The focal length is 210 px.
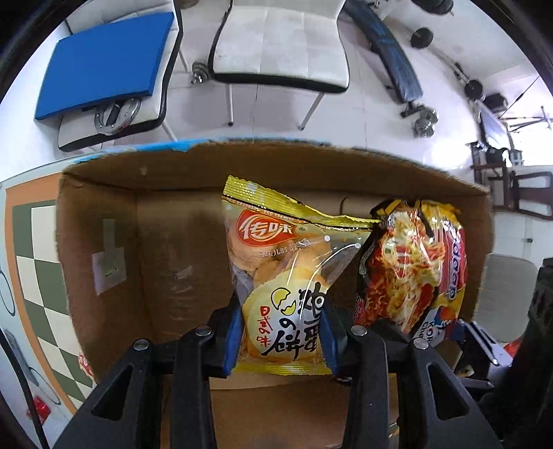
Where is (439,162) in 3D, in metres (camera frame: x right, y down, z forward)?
(1.078, -0.485, 1.063)

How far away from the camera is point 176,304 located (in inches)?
7.00

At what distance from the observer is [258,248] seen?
0.306 ft

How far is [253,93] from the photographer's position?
79.2 centimetres

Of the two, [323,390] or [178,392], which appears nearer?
[178,392]

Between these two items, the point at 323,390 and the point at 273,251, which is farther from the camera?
the point at 323,390

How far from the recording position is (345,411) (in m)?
0.16

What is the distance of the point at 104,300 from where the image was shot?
0.11m

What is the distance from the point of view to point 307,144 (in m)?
0.08

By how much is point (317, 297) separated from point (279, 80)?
0.58 metres

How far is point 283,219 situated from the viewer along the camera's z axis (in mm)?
95

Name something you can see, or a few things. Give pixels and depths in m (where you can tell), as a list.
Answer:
- open cardboard box [166, 249]: 0.172 m
- blue cushion [107, 62]
- yellow egg-biscuit packet [276, 249]: 0.093 m

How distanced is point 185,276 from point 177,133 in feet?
2.65

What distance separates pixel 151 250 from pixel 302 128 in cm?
86.2

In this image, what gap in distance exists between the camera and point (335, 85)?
19.00 inches

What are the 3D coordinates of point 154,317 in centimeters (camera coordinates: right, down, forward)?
(-12.3, 8.2, 17.4)

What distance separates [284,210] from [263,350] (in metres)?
0.07

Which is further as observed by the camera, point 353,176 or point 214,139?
point 353,176
